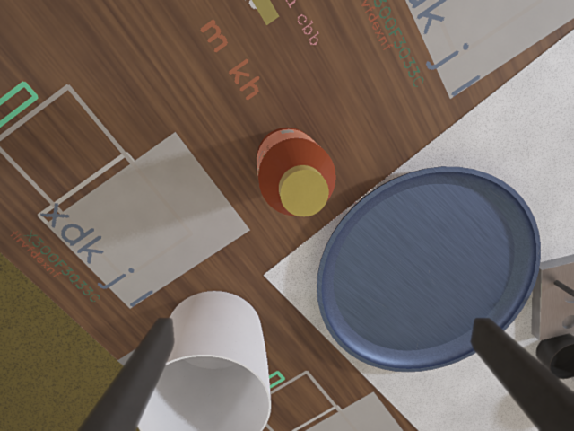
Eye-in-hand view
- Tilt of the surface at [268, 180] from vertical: 32 deg
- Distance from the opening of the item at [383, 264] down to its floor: 1.2 cm
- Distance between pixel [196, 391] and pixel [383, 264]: 23.1 cm
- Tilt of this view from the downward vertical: 20 deg
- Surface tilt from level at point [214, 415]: 88 deg
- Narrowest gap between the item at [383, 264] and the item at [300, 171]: 4.7 cm
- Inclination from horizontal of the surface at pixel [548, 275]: 0 deg
